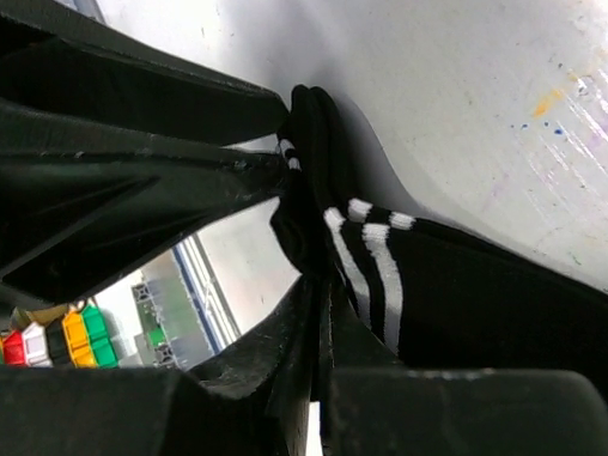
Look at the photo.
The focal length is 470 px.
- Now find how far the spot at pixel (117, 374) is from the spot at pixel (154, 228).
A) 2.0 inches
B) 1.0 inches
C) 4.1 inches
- C
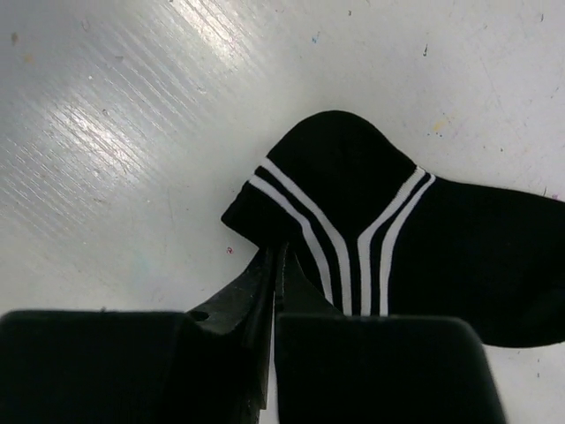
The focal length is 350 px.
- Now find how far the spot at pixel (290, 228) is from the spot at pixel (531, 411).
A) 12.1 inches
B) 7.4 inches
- B
